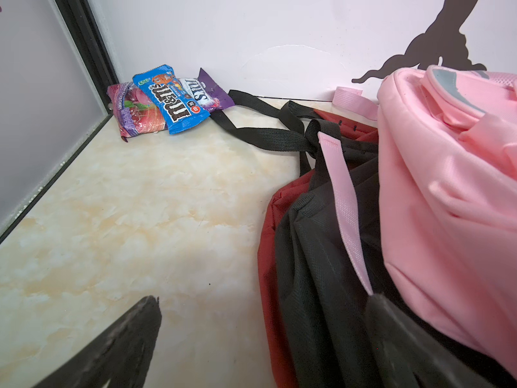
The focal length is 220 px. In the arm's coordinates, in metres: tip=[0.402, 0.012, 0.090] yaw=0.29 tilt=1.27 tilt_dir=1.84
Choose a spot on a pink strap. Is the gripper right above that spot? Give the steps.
Pink strap: at (346, 206)
Where the gripper would land: (253, 352)
Offset right in the picture ~ 0.063 m
Offset up in the picture ~ 0.067 m
Picture right, in the arm's axes = (cos(yaw), sin(yaw)) = (cos(0.29), sin(0.29)) = (0.958, 0.286)
Picture up, in the arm's axes = (-sin(yaw), cos(yaw)) = (-0.286, 0.958)
Move = offset right * picture right + offset up * picture up = 0.063 * (0.958, 0.286) + 0.067 * (-0.286, 0.958) = (0.041, 0.082) m
New position = tip + move = (0.402, 0.012) + (0.041, 0.082) = (0.443, 0.094) m
Length of the move = sqrt(0.041**2 + 0.082**2) = 0.092 m
Lined up (within 0.02 m)? 0.092 >= 0.02, so no
